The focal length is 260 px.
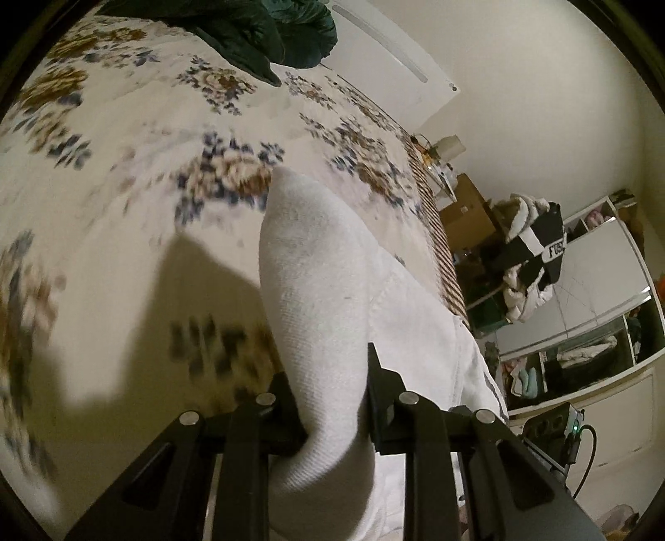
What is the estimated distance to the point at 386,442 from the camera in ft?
0.232

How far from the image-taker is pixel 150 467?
46mm

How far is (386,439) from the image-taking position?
71 mm

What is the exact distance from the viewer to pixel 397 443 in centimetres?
7.0
